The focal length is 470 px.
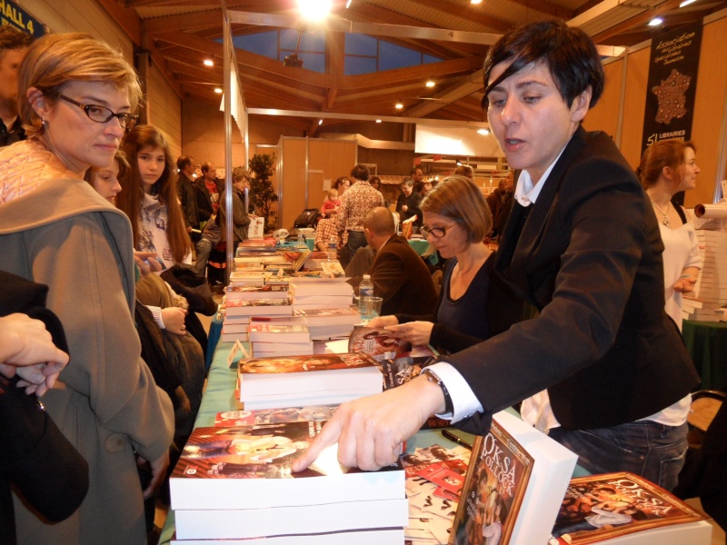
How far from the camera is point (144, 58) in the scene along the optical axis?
8289 millimetres

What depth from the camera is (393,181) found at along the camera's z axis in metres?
15.4

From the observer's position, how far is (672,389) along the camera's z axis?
1001 mm

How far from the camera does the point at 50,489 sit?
28.4 inches

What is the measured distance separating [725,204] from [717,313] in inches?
26.5

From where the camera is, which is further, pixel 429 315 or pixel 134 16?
pixel 134 16

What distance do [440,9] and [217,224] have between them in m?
5.26

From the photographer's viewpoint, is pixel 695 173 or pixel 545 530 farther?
pixel 695 173

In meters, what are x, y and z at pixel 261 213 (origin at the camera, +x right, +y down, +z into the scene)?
(-2.50, -1.43, 11.58)

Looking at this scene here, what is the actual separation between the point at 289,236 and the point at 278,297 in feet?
15.2

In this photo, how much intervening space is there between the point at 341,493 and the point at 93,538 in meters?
0.75

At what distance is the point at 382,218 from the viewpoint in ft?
9.87

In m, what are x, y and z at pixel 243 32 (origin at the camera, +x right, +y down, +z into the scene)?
(-2.89, -5.80, 11.45)

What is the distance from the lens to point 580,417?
103 centimetres

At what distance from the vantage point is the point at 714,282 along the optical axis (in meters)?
2.93

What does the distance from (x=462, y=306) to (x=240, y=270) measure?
140 cm

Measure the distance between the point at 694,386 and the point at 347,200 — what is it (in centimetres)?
458

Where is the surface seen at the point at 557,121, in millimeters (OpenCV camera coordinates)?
(378, -295, 923)

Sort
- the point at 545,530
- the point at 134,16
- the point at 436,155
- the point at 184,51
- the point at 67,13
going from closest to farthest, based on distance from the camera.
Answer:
the point at 545,530
the point at 67,13
the point at 134,16
the point at 184,51
the point at 436,155

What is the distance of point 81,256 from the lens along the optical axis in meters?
0.97

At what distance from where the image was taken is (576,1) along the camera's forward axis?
7.03 m

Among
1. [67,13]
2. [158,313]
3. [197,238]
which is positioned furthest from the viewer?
[197,238]
